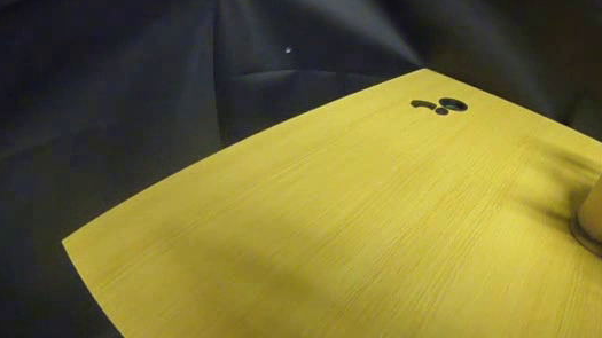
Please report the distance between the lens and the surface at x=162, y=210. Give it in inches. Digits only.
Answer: 14.0
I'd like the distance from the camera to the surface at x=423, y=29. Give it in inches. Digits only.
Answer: 26.2
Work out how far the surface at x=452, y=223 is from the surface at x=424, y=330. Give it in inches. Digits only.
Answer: 5.6
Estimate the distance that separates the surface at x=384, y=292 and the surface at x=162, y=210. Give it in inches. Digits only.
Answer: 9.2
